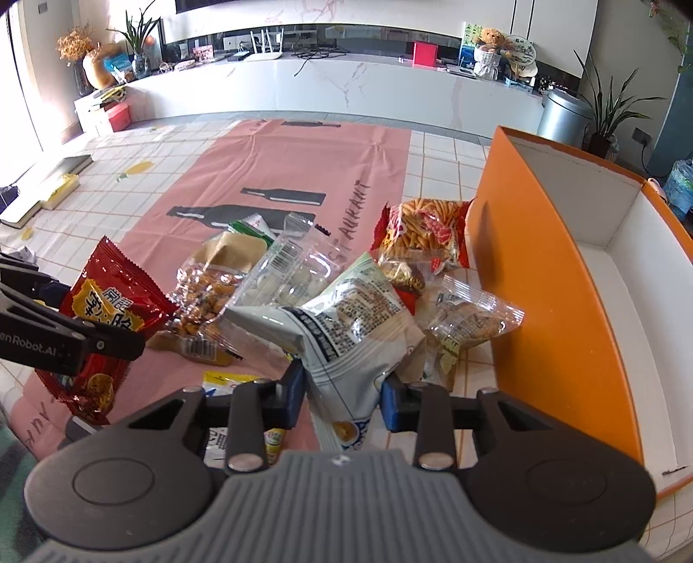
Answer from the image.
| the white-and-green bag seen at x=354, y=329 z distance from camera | 0.131 metres |
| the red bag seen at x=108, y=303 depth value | 0.166 metres |
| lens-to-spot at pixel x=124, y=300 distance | 0.174 metres |
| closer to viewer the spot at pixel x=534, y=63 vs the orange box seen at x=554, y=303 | the orange box seen at x=554, y=303 |
